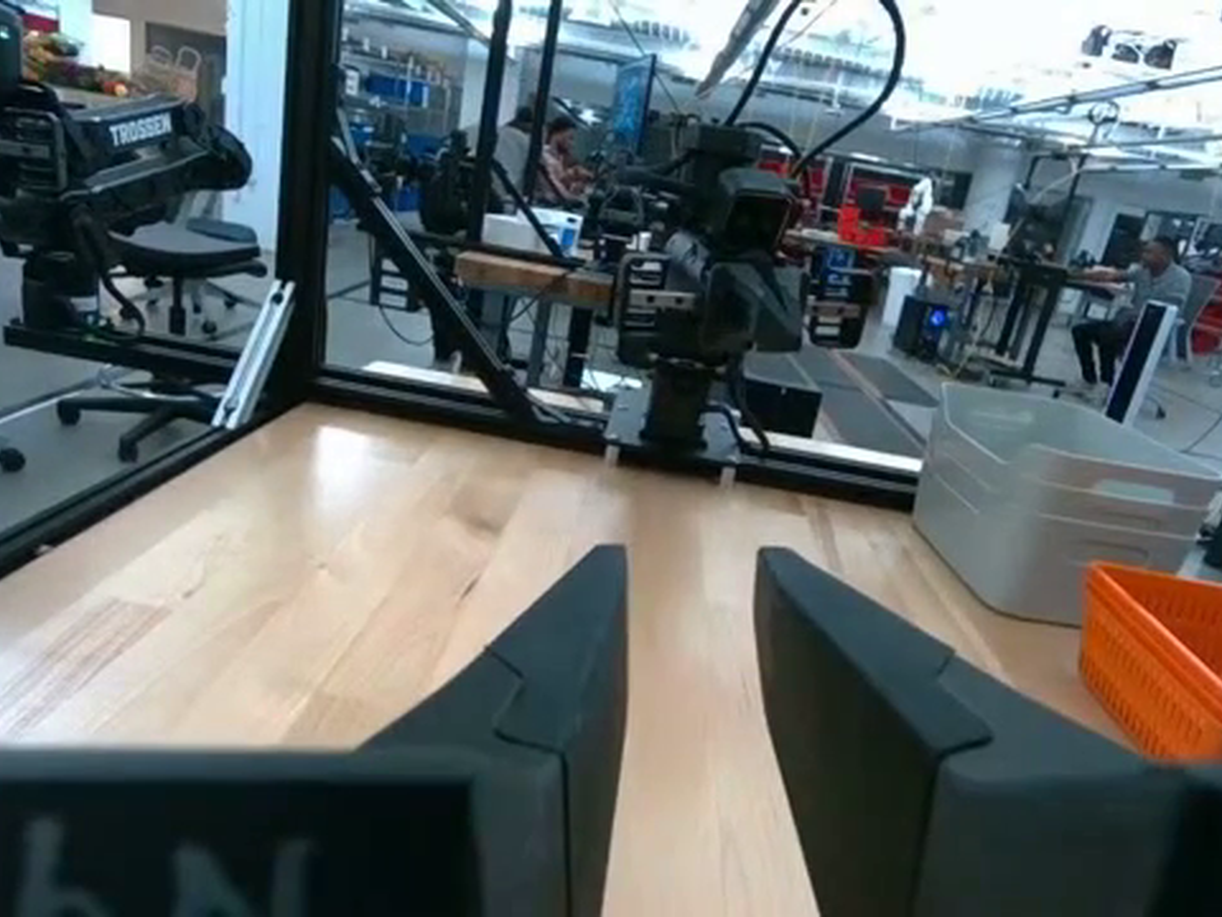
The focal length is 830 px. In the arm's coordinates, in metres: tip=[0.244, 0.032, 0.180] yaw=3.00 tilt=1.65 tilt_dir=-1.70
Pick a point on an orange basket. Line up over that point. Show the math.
Orange basket: at (1187, 686)
Spot straight below the gripper: below the image
Error right in the image ≈ 0.312 m
Error up in the image ≈ 0.278 m
Image right, in the arm's axes = (cos(yaw), sin(yaw)) = (cos(3.00), sin(3.00)) = (-0.990, 0.141)
Image up, in the arm's axes = (-sin(yaw), cos(yaw)) = (-0.141, -0.990)
Move = error right × image right + error up × image up = 0.312 × (-0.990, 0.141) + 0.278 × (-0.141, -0.990) = (-0.348, -0.231) m
Target = tip + move = (0.244, 0.032) + (-0.348, -0.231) = (-0.104, -0.199) m
Distance to move = √((-0.348)² + (-0.231)²) = 0.418 m
Lined up before the move (within 0.02 m)? 0.418 ≥ 0.02, so no
